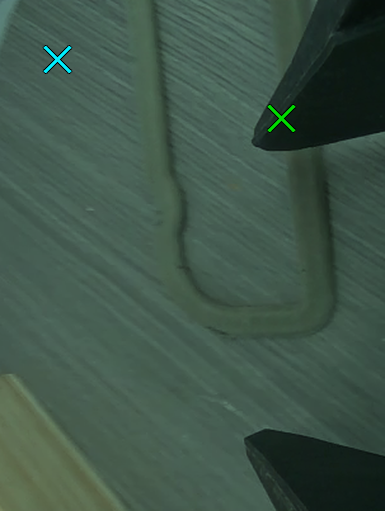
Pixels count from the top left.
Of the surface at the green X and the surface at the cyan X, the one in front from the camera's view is the surface at the green X.
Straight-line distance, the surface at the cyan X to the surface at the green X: 13.7 centimetres.
